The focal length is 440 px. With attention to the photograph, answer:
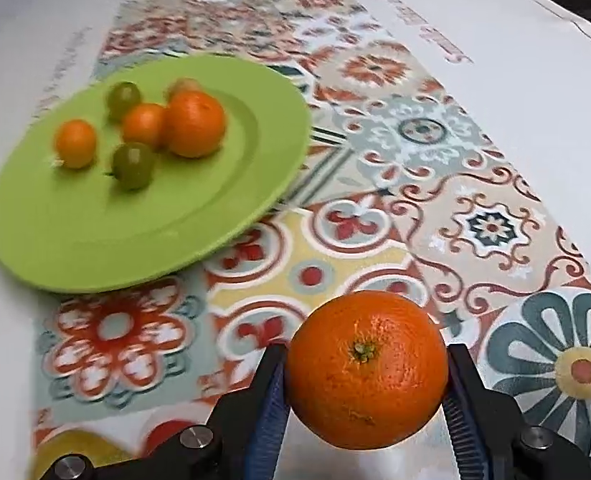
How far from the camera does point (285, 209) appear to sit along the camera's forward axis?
0.24 metres

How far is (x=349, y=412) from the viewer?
9.5 centimetres

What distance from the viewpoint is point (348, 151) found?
10.41 inches

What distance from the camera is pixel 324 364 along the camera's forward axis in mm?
99

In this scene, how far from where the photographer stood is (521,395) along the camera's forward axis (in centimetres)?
15.6

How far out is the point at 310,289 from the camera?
0.20 metres

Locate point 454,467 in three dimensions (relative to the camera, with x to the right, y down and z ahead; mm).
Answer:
(57, 86, 143)

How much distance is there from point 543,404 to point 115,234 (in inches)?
8.87

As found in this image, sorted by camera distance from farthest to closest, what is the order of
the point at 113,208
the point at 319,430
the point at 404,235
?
the point at 113,208 → the point at 404,235 → the point at 319,430

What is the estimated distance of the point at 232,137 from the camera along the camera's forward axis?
0.27m

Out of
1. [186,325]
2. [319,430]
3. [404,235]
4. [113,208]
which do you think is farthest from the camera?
[113,208]

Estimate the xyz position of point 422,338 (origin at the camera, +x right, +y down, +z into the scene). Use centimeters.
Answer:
(3.0, 2.4, 10.0)

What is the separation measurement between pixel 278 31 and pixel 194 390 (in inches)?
13.46

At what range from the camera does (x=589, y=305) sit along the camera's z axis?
0.589 ft

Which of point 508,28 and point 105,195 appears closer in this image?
point 105,195

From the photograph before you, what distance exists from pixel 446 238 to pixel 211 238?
0.12 meters

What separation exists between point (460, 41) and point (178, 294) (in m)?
0.34

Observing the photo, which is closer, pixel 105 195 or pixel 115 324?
pixel 115 324

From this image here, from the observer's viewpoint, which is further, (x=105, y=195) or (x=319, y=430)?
(x=105, y=195)

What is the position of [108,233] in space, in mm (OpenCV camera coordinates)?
(-104, -4, 230)

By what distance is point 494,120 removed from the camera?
280mm

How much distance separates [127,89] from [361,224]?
0.635 ft

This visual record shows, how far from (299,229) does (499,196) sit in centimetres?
11.5
